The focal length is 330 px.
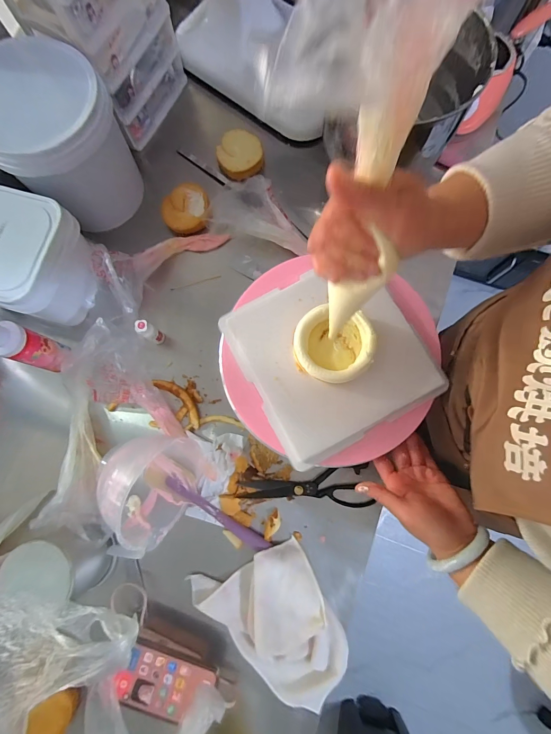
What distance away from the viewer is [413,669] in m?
1.125

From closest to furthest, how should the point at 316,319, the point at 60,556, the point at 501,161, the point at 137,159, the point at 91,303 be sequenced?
the point at 501,161
the point at 316,319
the point at 60,556
the point at 91,303
the point at 137,159

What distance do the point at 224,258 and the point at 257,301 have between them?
0.208m

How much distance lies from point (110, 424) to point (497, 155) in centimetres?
64.2

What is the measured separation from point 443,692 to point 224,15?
6.344 feet

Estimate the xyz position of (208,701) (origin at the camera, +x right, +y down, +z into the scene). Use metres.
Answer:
(-0.083, 0.414, 0.403)

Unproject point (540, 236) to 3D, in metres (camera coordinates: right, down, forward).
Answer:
(0.246, -0.121, 0.303)

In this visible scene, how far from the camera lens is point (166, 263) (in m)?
0.611

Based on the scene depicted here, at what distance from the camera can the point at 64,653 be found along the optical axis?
29.2 cm

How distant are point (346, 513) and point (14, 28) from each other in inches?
37.19

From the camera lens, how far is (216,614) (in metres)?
0.488

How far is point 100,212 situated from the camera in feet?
1.918

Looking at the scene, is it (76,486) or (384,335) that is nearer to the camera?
(384,335)

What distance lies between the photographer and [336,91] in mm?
176

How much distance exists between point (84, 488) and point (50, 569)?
11.0 centimetres

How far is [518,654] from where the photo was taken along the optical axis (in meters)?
0.306

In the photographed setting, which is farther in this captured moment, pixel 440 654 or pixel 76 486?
pixel 440 654

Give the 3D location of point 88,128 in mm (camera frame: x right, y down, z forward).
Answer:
(-260, -333, 454)

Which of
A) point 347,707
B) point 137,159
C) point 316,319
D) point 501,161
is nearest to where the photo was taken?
point 501,161

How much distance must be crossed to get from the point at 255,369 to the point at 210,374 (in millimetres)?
173

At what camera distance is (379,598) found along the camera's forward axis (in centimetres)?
118.0

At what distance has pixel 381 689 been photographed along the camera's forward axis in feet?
3.642
